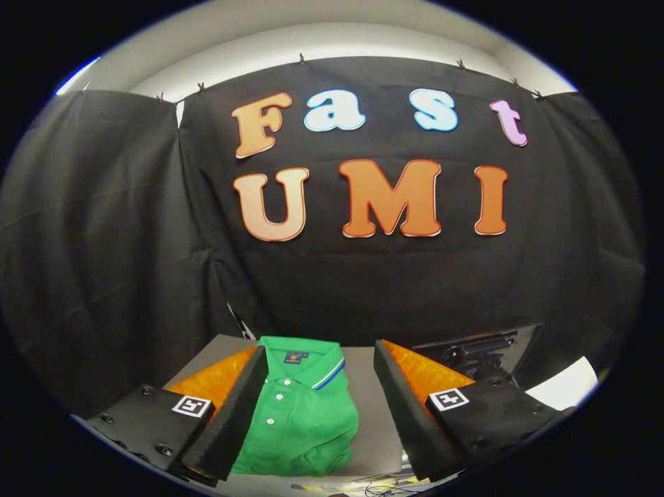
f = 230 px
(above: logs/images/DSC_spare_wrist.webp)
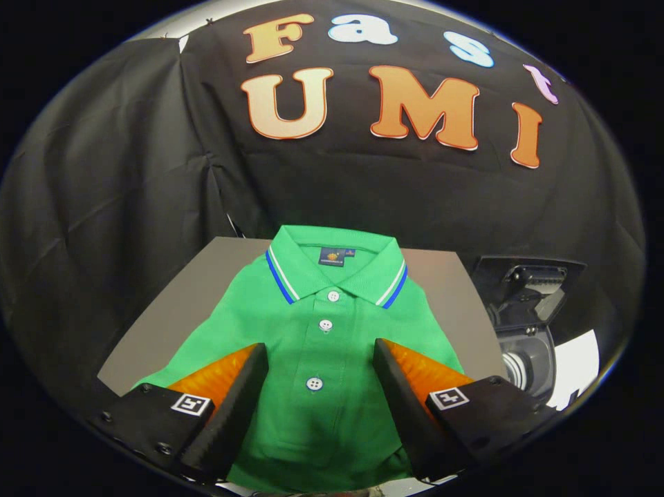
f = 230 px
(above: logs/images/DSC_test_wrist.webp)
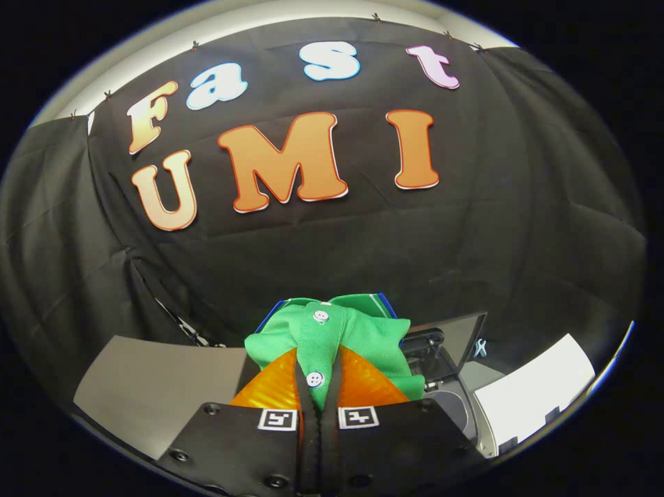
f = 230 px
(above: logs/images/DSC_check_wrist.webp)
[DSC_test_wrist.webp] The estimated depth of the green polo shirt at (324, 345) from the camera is 15 cm.
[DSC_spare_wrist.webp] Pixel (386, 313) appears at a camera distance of 96 cm.
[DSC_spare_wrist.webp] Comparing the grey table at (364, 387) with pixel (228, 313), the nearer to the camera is the grey table at (364, 387).
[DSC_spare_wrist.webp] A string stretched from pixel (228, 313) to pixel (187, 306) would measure 25 cm.
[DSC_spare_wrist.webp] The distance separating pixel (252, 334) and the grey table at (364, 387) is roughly 104 cm.
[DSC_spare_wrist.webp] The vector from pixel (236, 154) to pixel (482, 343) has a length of 117 cm.
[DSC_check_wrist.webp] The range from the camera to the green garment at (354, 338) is 14 cm.
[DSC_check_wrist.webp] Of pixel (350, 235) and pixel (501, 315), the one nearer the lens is pixel (350, 235).
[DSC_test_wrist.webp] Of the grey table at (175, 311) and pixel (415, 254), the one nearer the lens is the grey table at (175, 311).
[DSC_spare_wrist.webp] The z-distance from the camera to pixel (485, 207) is 78 cm.
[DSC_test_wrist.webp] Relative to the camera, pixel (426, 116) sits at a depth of 60 cm.
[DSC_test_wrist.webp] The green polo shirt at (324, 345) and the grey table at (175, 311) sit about 18 cm from each other.
